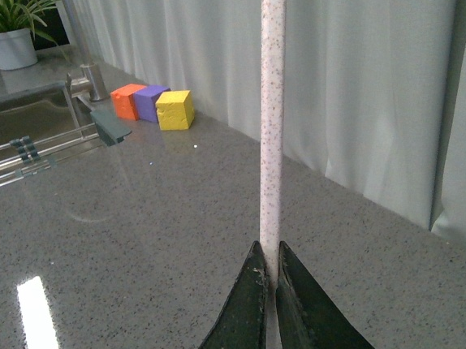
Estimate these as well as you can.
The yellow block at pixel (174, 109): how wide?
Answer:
Around 7.6 cm across.
